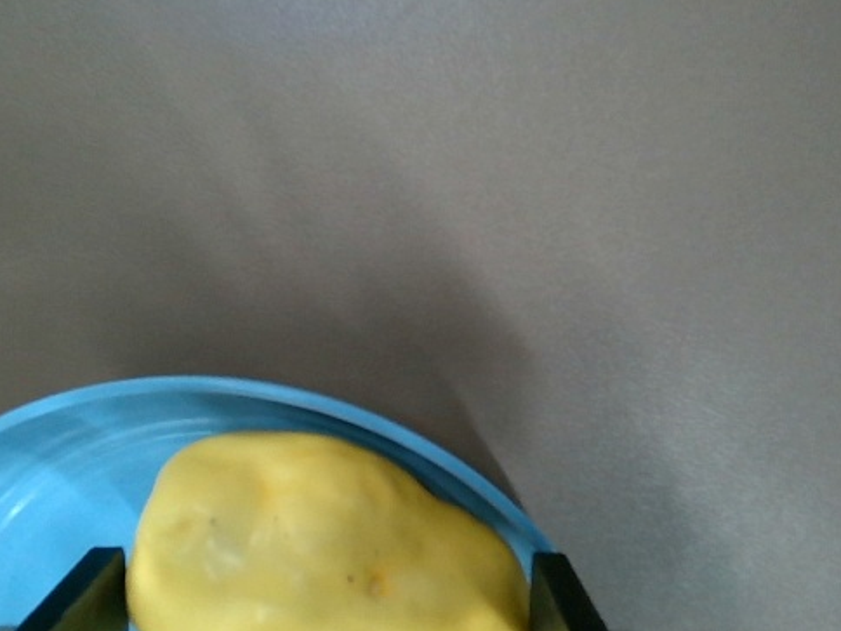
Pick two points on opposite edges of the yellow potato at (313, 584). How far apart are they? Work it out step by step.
Actual span ≈ 8.3 cm
Edges: (127, 584), (525, 584)
Span in pixels = 525 - 127 = 398 px
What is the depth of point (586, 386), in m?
0.169
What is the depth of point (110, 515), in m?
0.170
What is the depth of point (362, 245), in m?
0.165
